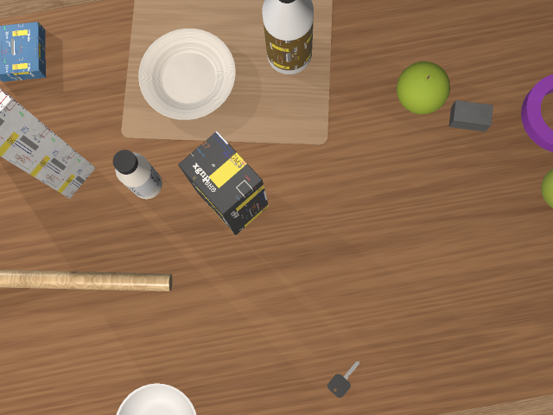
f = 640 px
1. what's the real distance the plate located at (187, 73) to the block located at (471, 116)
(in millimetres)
About 426 millimeters
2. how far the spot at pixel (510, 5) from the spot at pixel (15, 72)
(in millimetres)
About 760 millimeters
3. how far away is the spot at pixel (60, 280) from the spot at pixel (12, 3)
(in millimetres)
About 1141 millimeters
